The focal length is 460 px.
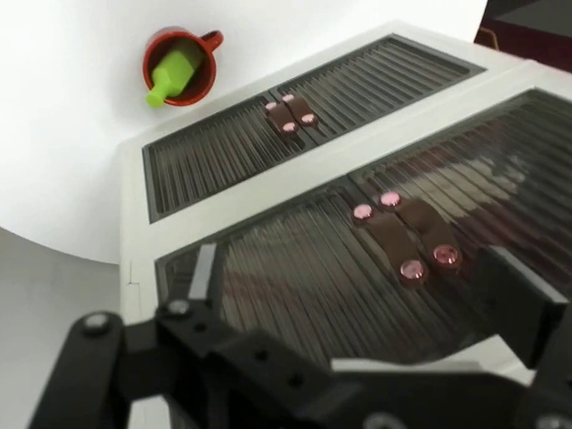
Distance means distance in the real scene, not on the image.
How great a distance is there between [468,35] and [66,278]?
1.001m

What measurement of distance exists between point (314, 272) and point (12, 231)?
0.534 metres

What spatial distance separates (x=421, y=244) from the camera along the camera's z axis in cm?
34.4

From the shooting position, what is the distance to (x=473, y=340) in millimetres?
276

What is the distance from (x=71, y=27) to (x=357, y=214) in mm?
446

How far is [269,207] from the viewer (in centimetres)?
45.0

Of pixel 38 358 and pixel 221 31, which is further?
pixel 38 358

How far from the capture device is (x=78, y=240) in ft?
2.338

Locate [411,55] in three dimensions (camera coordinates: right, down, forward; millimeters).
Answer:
(157, -200, 584)

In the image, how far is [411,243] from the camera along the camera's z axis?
13.59 inches

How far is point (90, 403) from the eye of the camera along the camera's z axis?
83mm

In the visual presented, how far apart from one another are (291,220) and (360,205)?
0.066 meters

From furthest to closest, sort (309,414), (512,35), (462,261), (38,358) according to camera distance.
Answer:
1. (512,35)
2. (38,358)
3. (462,261)
4. (309,414)

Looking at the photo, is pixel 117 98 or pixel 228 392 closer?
pixel 228 392

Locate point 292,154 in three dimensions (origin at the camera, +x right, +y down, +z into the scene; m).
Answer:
(0.007, -0.066, 0.503)

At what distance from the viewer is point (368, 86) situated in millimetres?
565

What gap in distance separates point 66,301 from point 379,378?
1085mm

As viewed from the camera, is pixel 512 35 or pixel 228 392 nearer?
pixel 228 392

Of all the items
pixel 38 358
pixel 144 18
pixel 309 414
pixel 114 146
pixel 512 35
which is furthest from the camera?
pixel 512 35

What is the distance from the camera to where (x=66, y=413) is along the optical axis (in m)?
0.081

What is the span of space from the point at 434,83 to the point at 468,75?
0.034 meters

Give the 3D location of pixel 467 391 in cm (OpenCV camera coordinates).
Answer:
(3.6, 3.5, 9.3)

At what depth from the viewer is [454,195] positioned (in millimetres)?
380
